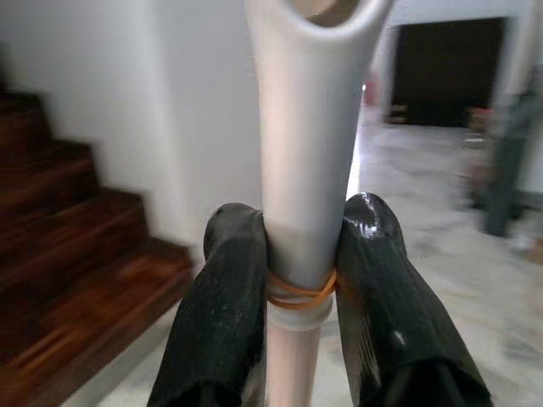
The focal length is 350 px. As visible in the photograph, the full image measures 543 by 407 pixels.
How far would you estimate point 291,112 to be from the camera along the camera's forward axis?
6.6 cm

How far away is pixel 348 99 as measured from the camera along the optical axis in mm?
66

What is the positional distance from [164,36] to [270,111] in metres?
0.961

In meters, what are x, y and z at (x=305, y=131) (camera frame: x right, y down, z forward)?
(0.006, -0.014, 0.067)

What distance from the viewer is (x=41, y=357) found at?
838 millimetres

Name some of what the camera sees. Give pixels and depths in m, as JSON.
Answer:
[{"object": "broom handle", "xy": [305, 170], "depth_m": 0.072}]

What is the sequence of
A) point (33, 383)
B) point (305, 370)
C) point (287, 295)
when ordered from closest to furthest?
point (287, 295) → point (305, 370) → point (33, 383)

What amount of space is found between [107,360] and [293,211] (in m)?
1.025

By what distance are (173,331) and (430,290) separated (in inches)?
2.09

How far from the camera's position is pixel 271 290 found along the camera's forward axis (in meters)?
0.093

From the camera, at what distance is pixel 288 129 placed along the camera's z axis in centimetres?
6.8

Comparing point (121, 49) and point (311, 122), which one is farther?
point (121, 49)

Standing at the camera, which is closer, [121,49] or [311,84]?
[311,84]

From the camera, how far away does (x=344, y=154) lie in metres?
0.073

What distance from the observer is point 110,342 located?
0.899 meters

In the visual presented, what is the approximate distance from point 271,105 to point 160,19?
96.5 centimetres

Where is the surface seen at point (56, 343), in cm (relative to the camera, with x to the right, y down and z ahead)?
(-55.7, 35.5, 86.4)

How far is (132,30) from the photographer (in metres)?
0.875
